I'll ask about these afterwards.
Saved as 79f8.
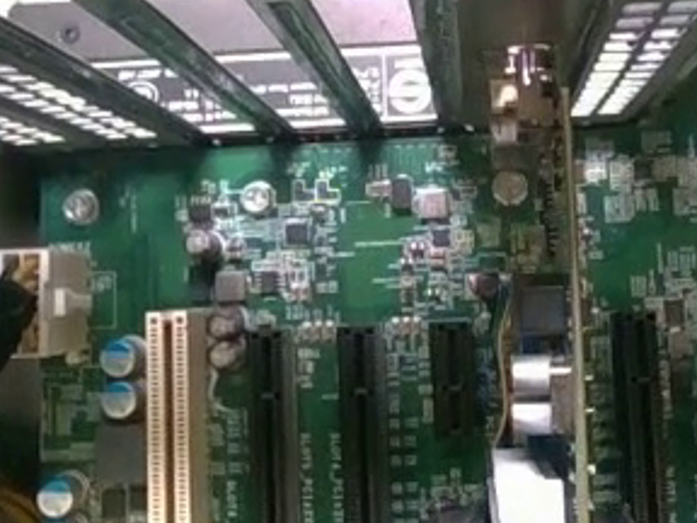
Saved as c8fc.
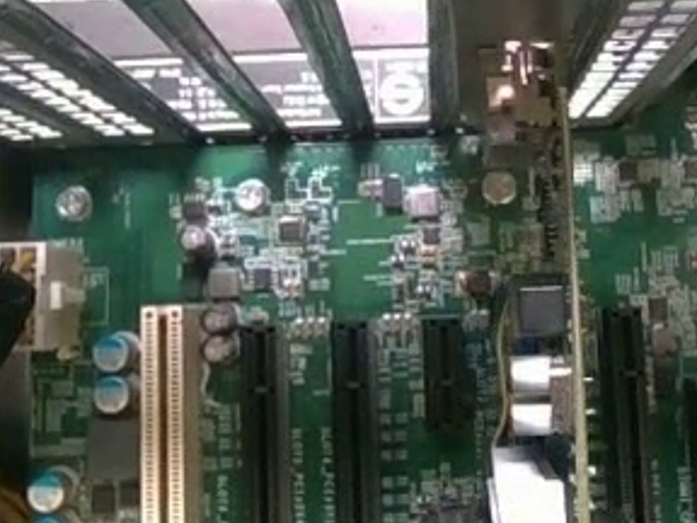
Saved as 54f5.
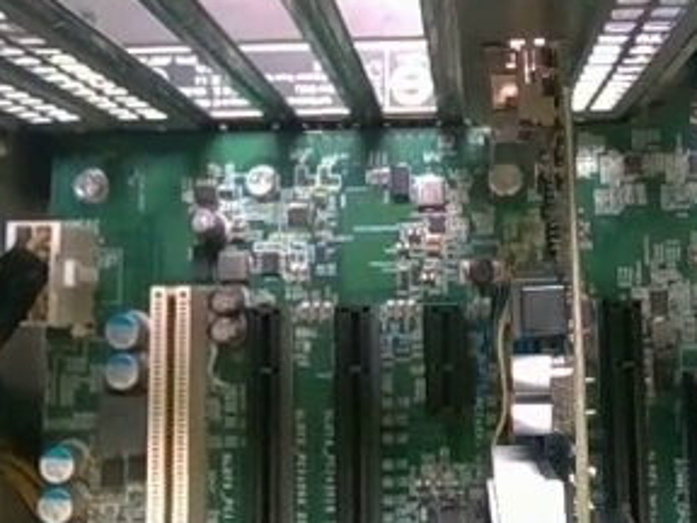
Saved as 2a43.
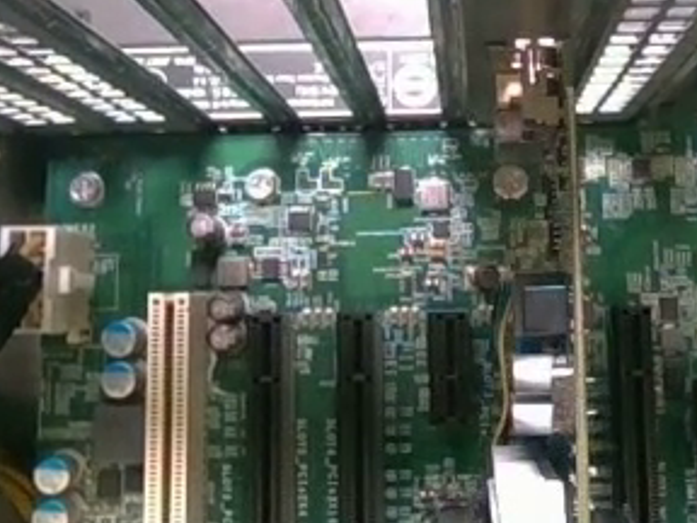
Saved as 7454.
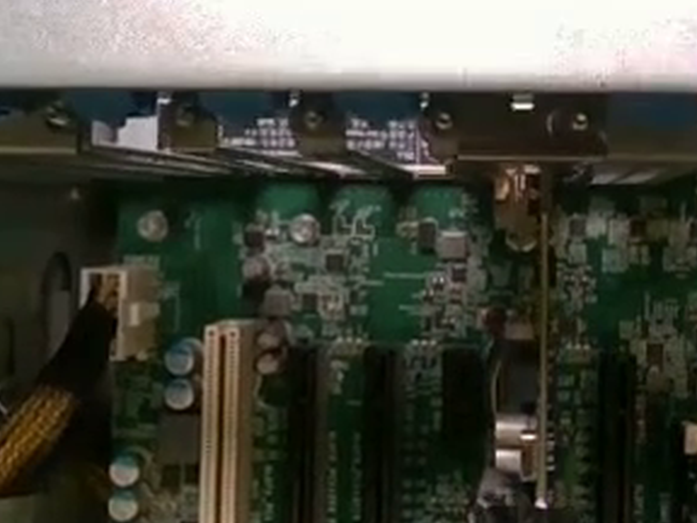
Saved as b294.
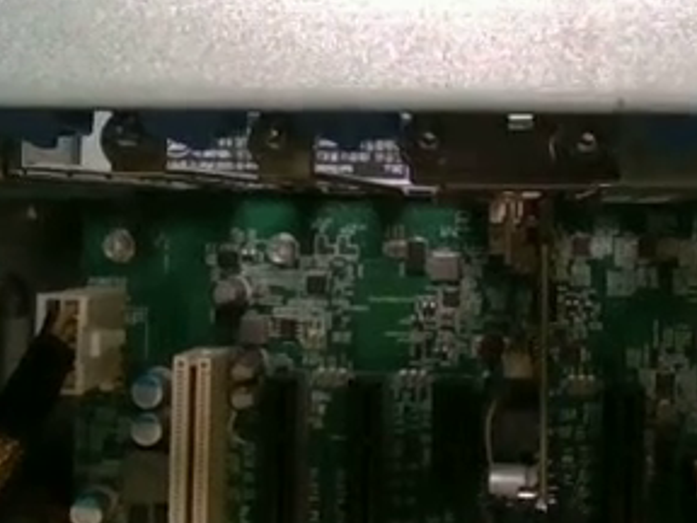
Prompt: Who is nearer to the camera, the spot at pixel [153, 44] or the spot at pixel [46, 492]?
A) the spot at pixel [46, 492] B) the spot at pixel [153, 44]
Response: B

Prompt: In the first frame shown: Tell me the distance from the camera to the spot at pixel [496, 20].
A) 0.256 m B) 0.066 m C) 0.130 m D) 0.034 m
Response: C

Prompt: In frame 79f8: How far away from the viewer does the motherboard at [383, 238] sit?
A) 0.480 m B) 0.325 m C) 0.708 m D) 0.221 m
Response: D

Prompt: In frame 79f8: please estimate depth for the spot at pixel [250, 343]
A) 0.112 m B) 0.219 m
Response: B

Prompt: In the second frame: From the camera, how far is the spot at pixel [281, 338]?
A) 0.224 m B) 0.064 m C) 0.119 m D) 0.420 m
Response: A

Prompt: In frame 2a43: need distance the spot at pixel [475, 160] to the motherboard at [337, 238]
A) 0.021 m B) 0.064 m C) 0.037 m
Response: C

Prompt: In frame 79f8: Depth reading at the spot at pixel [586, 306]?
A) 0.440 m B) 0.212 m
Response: B

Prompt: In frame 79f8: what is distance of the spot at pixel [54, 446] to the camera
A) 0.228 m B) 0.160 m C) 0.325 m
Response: A

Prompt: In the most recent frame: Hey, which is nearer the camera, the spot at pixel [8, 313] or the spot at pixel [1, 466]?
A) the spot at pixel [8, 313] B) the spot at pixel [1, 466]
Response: B

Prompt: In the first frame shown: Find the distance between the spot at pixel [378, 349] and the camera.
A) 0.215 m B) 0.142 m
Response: A

